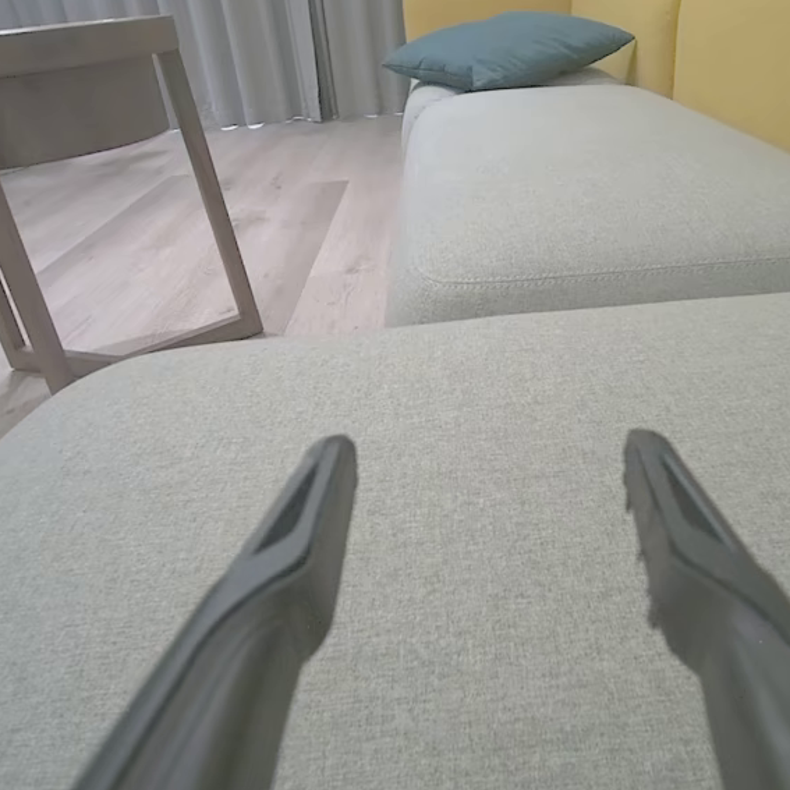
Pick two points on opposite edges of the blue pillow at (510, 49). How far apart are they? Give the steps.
Physical span ≈ 63.9 cm
Edges: (386, 60), (632, 39)
Apparent span = √((632 - 386)² + (60 - 39)²) = 247 px
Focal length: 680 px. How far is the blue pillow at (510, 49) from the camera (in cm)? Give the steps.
Distance = focal length × physical span / apparent span = 680 × 63.9 / 247 = 175.9 cm
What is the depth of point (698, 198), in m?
0.724
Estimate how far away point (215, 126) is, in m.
3.514
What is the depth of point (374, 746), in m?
0.210
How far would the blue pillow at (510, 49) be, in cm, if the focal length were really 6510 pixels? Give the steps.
Distance = focal length × physical span / apparent span = 6510 × 63.9 / 247 = 1684.2 cm
